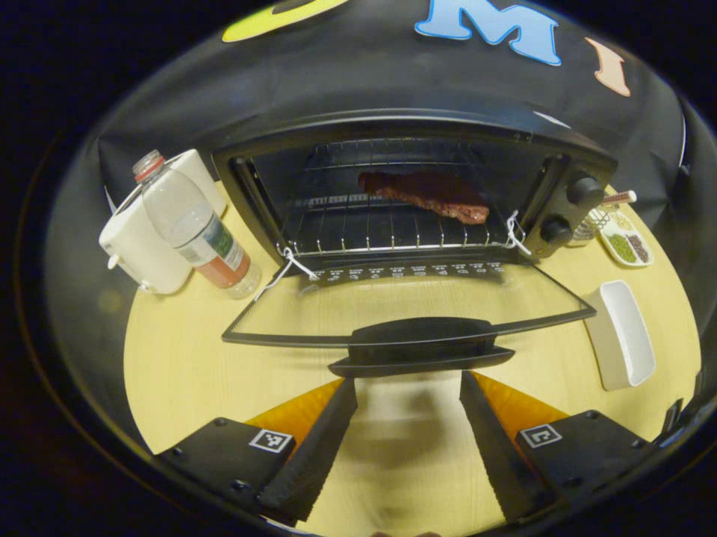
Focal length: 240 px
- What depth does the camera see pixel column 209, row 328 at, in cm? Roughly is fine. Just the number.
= 26
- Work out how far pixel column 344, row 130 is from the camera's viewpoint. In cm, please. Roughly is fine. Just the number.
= 13
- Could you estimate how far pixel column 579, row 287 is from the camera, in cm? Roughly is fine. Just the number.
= 22
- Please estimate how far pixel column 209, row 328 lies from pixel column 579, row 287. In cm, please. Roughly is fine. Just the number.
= 50
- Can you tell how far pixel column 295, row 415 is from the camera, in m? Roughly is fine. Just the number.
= 0.09
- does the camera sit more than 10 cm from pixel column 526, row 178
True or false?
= True.
